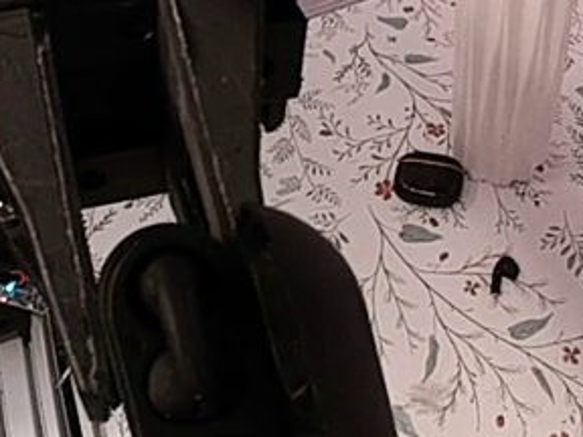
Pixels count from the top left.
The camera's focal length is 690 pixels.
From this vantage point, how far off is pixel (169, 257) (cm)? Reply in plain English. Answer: In camera coordinates, pixel (169, 257) has a depth of 10cm.
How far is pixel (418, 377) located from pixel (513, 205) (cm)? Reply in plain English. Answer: In the real scene, pixel (418, 377) and pixel (513, 205) are separated by 16cm, point to point.
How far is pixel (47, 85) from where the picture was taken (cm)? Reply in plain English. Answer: Measured from the camera, pixel (47, 85) is 12cm away.
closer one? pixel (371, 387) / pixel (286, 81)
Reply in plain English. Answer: Of pixel (371, 387) and pixel (286, 81), the lower depth value goes to pixel (371, 387).
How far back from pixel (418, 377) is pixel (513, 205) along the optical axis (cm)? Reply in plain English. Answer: Pixel (513, 205) sits deeper in the scene than pixel (418, 377), by 7cm.
